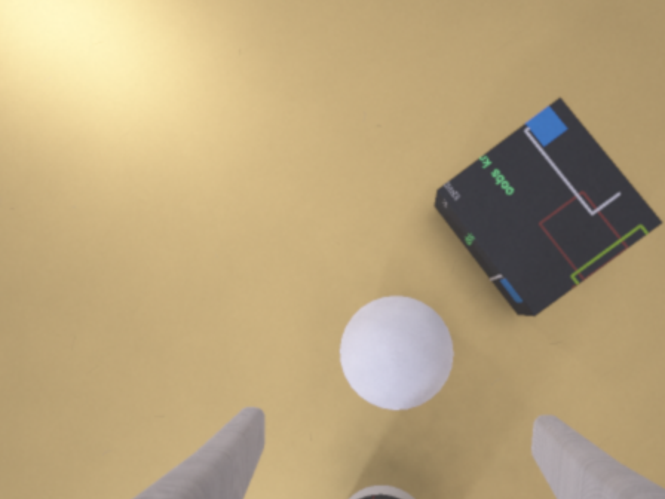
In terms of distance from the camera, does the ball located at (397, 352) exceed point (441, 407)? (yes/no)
No
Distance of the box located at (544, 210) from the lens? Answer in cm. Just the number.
26.0
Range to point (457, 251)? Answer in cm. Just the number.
31.1
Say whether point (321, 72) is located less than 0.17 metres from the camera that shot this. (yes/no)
No
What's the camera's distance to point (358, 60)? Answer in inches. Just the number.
13.3
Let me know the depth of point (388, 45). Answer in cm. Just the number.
33.6
